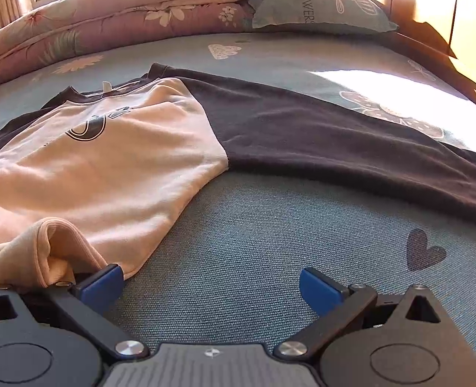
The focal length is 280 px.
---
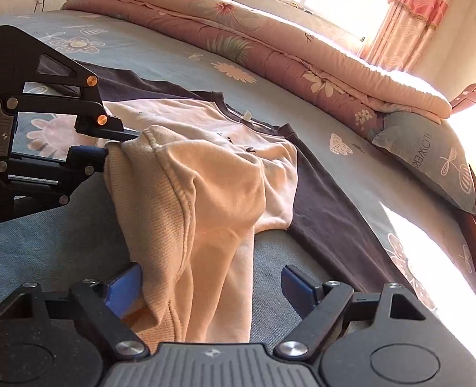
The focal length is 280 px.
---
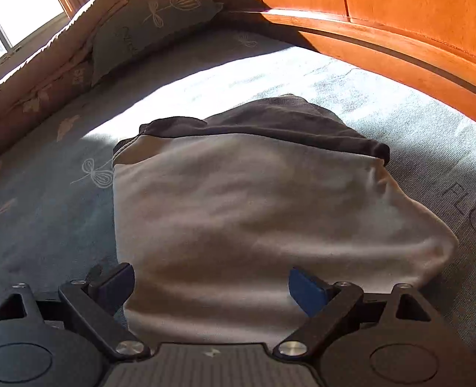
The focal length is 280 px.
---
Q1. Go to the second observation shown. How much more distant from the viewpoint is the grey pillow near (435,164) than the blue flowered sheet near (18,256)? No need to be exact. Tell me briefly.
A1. That's about 51 centimetres.

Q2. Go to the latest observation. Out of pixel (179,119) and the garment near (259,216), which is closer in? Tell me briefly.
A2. The garment near (259,216) is nearer the lens.

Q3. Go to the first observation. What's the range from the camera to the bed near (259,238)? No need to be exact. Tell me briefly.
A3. 18 centimetres from the camera.

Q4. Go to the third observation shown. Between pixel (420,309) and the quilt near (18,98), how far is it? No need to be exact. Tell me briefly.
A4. About 109 centimetres, straight-line.

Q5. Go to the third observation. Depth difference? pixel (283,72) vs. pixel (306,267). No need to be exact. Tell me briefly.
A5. Roughly 24 centimetres farther from the camera.

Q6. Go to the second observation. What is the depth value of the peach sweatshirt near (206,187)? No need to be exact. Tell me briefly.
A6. 15 centimetres.

